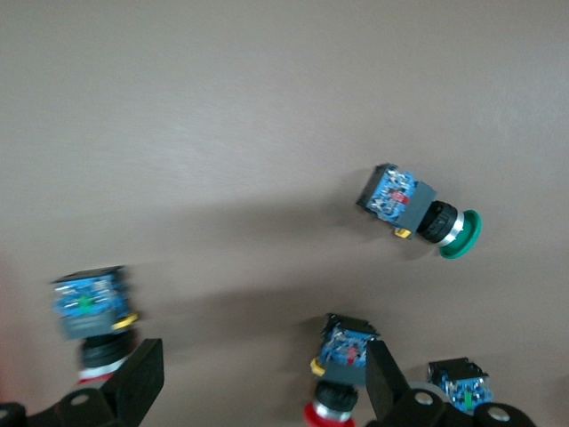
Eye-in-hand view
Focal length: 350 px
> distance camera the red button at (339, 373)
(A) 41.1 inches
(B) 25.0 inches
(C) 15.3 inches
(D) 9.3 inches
D
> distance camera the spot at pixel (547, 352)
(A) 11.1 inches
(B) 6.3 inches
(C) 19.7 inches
A
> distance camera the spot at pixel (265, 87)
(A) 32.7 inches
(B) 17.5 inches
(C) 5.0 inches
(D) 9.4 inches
D
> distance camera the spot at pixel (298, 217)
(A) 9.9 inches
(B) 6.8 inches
A
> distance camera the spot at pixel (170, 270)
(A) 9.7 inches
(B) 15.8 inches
A
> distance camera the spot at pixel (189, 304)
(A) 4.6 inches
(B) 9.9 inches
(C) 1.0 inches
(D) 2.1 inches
B
